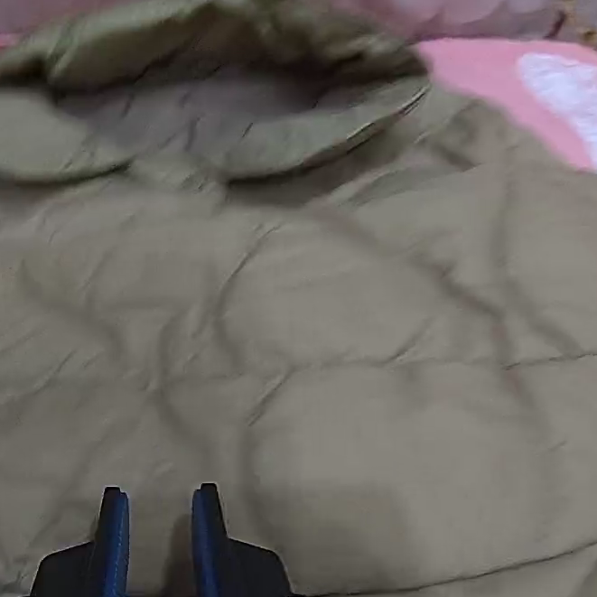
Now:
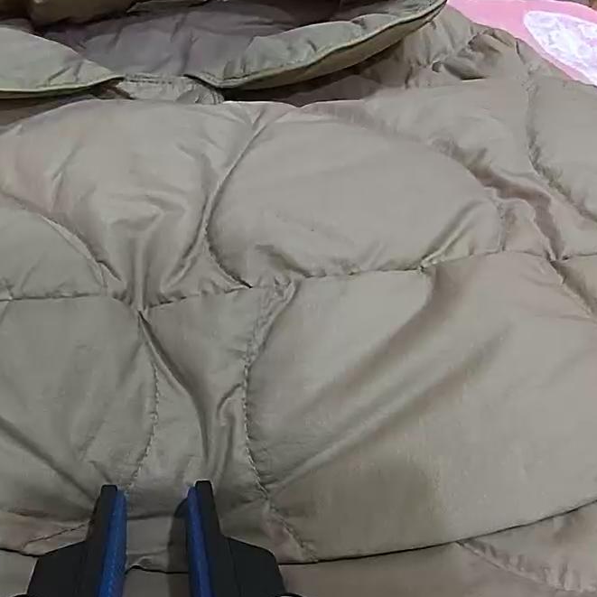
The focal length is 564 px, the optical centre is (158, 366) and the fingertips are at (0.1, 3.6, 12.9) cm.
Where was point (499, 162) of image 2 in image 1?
[465, 275]
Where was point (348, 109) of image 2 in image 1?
[337, 216]
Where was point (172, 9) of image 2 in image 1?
[179, 78]
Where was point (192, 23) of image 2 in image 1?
[198, 96]
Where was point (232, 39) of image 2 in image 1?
[233, 117]
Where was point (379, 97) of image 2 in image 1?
[366, 198]
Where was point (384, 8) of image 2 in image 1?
[371, 95]
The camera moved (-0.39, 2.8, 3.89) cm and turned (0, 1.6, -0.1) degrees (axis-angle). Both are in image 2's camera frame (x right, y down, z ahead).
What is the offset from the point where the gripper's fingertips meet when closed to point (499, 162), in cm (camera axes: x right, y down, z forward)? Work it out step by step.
In image 1: (465, 275)
Lens distortion: too large to triangulate
Depth by eye: about 14.8 cm
Right of the camera: about 10.9 cm
Down from the camera: about -6.5 cm
From the fingertips = (right, down, depth) - fingertips = (10.9, -6.5, 14.8) - (0.1, 3.6, 12.9) = (10.8, -10.1, 1.9) cm
Is that point where the fingertips would close? no
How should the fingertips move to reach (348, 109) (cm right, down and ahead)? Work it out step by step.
In image 1: (337, 216)
Lens distortion: too large to triangulate
Depth by eye: about 18.2 cm
Right of the camera: about 6.9 cm
Down from the camera: about -9.4 cm
From the fingertips = (right, down, depth) - fingertips = (6.9, -9.4, 18.2) - (0.1, 3.6, 12.9) = (6.8, -13.0, 5.3) cm
Is that point where the fingertips would close? no
